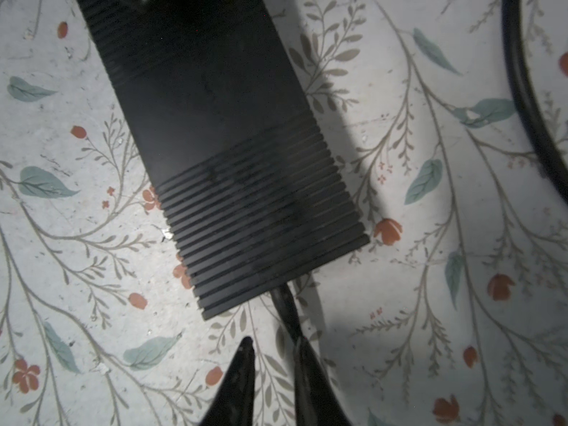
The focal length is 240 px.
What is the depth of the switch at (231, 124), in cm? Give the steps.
Real span ~ 6.6 cm
Edge pixels: (142, 160), (305, 95)
Span in the image = sqrt((305 - 142)**2 + (160 - 95)**2) = 175 px
Depth = focal length * real span / span in the image = 240 * 6.6 / 175 = 9.1 cm
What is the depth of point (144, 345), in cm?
11.7
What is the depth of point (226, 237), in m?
0.091
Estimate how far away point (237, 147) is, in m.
0.090
